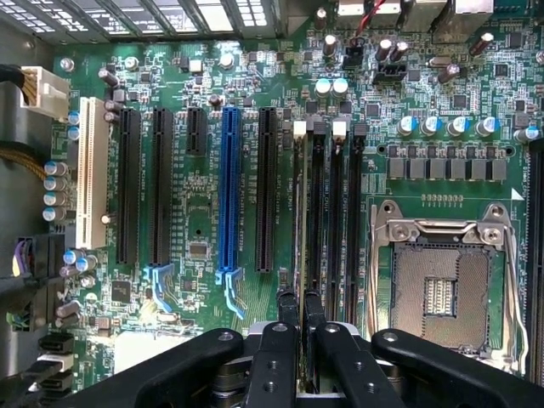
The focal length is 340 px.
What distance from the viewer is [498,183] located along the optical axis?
0.578 feet

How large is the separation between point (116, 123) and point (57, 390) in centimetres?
16.2

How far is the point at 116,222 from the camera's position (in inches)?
7.68

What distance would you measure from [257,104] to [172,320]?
0.135 metres

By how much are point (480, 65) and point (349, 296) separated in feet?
0.469

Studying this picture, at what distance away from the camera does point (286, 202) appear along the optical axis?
0.189 meters

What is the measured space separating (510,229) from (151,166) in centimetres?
19.9

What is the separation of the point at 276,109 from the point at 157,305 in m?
0.134

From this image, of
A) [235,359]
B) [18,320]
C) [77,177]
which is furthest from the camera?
[77,177]

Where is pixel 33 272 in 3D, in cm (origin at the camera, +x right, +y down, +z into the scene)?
(-12.9, 3.5, 18.0)

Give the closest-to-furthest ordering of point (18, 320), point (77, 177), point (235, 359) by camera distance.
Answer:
point (235, 359) → point (18, 320) → point (77, 177)

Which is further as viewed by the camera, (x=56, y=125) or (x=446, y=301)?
(x=56, y=125)

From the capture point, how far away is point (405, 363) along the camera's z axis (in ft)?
0.311

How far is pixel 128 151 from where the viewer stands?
0.191 meters

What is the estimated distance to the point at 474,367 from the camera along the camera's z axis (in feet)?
0.279

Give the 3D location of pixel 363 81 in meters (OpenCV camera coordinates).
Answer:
(0.051, -0.070, 0.184)

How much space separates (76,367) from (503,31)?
31.2 centimetres

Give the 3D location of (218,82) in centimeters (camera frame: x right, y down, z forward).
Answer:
(-3.0, -7.3, 19.4)

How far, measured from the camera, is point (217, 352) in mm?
95

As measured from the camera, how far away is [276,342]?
0.333ft

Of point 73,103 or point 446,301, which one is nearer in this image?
point 446,301

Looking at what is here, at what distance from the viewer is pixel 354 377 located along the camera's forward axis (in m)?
0.080

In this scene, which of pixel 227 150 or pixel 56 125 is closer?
pixel 227 150
